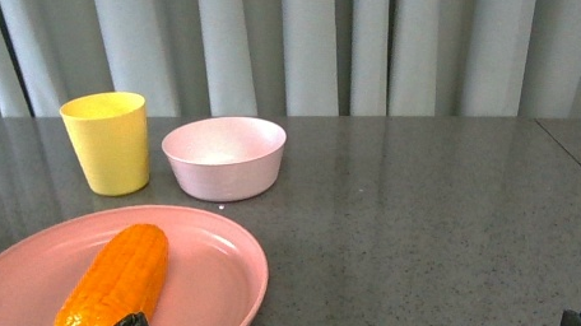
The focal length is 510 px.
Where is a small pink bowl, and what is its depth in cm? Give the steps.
Pixel: (228, 168)
Edges: (168, 159), (280, 159)
Size in the image = 280 - 168 = 112 px
Actual size ≈ 10.4 cm
Depth = focal length × actual size / size in the image = 510 × 10.4 / 112 = 47.4 cm
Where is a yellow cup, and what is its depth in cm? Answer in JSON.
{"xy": [107, 126], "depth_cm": 45.2}
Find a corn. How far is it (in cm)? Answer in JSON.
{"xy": [121, 285], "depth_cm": 29.9}
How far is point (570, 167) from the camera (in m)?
0.549
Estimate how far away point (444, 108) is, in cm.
72.1
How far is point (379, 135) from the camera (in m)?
0.633
